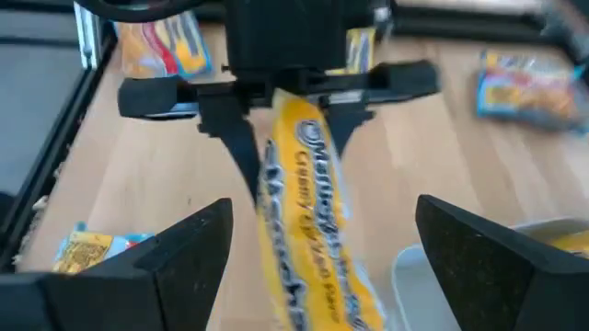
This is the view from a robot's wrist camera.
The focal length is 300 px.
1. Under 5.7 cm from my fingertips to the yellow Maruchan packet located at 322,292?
yes
